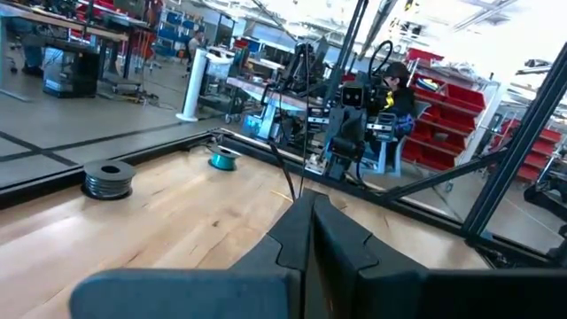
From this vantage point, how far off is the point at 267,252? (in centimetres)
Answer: 6.5 centimetres.
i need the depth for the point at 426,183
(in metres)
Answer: 0.734 metres.
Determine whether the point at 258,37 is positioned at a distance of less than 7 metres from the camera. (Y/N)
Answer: Y.
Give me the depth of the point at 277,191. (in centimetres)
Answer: 63.4 centimetres.
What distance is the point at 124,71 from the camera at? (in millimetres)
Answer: 3954 millimetres.
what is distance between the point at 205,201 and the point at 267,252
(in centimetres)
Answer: 45.7 centimetres.
